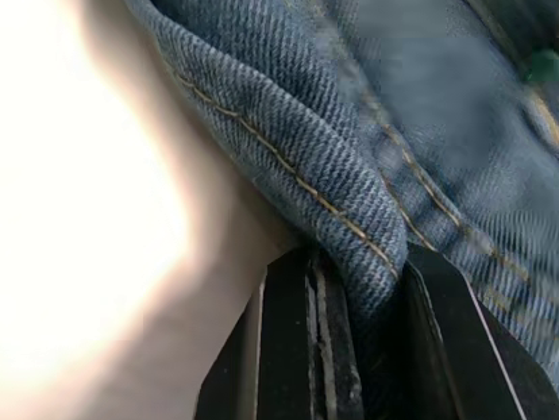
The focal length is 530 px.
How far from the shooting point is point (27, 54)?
0.087 metres

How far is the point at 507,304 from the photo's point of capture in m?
0.093

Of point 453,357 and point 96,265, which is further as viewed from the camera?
point 96,265

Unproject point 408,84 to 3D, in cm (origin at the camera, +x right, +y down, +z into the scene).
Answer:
(2.6, -2.6, 10.6)

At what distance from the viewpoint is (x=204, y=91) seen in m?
0.082

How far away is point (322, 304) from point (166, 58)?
0.045m

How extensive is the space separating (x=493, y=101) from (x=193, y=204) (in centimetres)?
6.7

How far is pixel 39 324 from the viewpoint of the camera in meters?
0.077

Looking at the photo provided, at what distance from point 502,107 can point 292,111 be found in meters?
0.058

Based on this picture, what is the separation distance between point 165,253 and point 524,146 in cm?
7.6

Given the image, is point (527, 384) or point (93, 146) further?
point (93, 146)

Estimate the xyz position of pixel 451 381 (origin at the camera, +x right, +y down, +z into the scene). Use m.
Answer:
(0.020, 0.020, 0.059)

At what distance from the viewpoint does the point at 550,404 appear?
2.33 inches

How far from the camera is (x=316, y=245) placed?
0.260 ft

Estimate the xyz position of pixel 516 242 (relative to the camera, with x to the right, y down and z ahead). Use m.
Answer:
(0.045, 0.006, 0.097)

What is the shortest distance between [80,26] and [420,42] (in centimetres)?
6.7

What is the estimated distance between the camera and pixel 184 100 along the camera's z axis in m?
0.099

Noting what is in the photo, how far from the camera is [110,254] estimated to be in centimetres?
8.5

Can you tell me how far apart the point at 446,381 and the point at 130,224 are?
55mm

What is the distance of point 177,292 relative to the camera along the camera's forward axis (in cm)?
8.9
